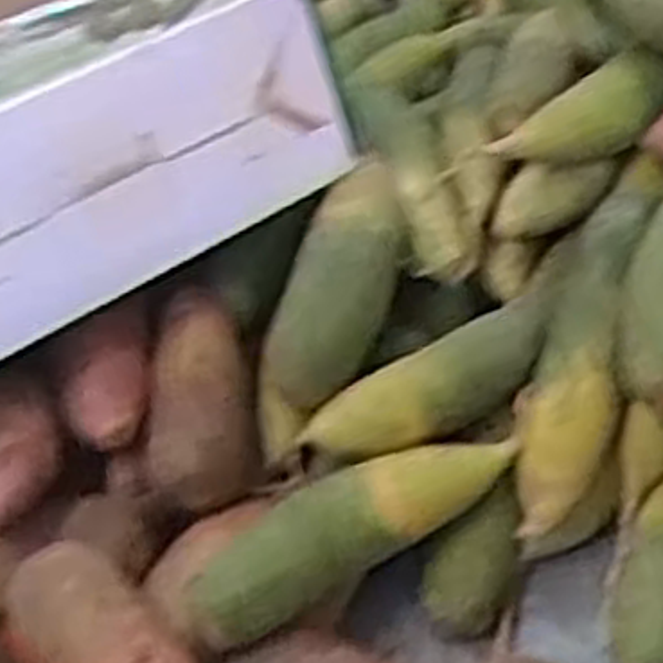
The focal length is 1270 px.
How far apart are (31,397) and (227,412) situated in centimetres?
11.8

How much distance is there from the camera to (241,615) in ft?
2.320

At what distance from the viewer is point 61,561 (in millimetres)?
700

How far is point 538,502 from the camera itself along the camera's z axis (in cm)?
76.7

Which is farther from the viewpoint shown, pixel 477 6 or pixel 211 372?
pixel 477 6

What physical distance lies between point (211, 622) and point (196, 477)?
106 millimetres

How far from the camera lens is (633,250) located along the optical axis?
78.5 cm

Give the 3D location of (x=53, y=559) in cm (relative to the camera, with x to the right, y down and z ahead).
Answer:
(-15.1, 12.4, 70.1)

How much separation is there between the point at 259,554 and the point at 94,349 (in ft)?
0.544

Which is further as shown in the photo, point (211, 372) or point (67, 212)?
point (211, 372)

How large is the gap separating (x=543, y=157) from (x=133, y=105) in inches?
10.83

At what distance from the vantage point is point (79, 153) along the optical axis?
2.413 ft

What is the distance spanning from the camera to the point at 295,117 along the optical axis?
32.28 inches

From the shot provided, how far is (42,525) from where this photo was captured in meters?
0.785

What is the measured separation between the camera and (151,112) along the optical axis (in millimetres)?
751

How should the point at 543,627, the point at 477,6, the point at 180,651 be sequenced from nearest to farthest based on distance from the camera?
the point at 180,651 < the point at 543,627 < the point at 477,6

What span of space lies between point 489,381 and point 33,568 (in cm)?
29.3

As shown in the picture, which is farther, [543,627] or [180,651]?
[543,627]

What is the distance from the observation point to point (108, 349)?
0.782m

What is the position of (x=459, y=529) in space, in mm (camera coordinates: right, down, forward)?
(75, 116, 754)

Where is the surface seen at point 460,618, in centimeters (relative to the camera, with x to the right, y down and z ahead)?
(7.6, 16.8, 75.1)

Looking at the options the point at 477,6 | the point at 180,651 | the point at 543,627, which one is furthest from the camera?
the point at 477,6

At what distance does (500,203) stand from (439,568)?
25.2 cm
